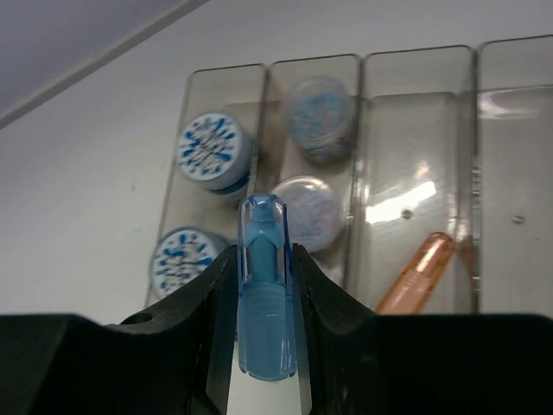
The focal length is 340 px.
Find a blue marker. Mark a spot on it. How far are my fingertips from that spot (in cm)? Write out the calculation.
Where the fingertips would meet: at (266, 254), depth ≈ 14.9 cm
Blue marker: at (265, 317), depth ≈ 13.6 cm
Forward = object depth - fingertip depth = 13.6 - 14.9 = -1.3 cm
Right of the fingertips ≈ 0.0 cm
Down from the fingertips ≈ 2.4 cm
Total distance = √(forward² + right² + down²) = √((-1.3)² + 0.0² + 2.4²) = 2.7 cm
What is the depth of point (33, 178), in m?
0.431
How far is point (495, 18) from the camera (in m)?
0.290
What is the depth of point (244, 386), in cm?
28.8
